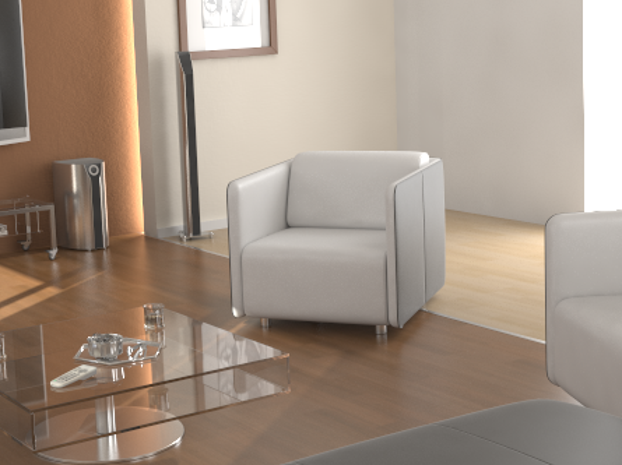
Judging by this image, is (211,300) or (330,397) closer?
(330,397)

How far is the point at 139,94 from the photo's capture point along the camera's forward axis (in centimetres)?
773

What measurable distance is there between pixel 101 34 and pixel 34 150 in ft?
2.79

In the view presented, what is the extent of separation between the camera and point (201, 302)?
6037mm

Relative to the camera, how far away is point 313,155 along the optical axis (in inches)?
235

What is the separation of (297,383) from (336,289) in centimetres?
69

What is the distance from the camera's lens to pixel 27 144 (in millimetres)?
7446

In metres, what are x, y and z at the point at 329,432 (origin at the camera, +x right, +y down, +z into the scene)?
(0.06, 0.66, 4.17)

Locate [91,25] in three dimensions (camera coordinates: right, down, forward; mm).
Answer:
(-1366, -1289, 7595)

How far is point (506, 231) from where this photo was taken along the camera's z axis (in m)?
7.65

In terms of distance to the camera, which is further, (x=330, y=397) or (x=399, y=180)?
(x=399, y=180)

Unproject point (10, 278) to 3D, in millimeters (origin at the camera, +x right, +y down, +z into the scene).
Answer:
(-1646, 255, 6702)

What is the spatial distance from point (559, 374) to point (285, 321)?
1615 mm

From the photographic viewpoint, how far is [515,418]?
323cm

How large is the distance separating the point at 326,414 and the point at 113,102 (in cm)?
392

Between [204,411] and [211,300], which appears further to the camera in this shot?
[211,300]

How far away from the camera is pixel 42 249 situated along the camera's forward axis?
24.7 feet

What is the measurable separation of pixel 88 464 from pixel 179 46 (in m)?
4.23

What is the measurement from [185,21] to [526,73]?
2.14 meters

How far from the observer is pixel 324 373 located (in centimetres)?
483

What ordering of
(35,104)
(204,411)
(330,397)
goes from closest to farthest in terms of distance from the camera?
(204,411)
(330,397)
(35,104)

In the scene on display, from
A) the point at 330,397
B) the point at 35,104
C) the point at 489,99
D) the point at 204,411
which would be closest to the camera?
the point at 204,411

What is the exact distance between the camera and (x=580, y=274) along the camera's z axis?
435cm
